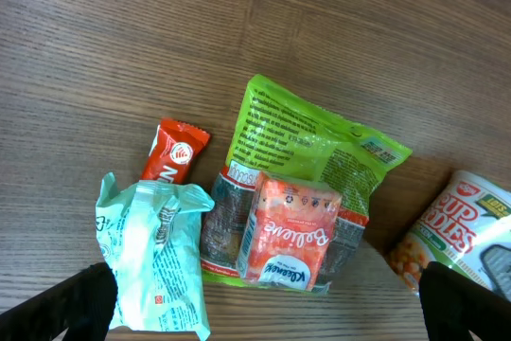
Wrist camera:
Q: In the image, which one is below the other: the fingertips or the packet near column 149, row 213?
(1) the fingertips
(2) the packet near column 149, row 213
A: (1)
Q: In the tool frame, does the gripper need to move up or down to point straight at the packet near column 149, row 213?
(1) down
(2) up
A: (1)
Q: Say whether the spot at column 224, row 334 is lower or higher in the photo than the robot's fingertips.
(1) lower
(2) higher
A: (1)
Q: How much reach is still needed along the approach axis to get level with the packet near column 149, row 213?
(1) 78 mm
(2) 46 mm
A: (1)
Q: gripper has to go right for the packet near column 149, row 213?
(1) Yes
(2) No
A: (2)
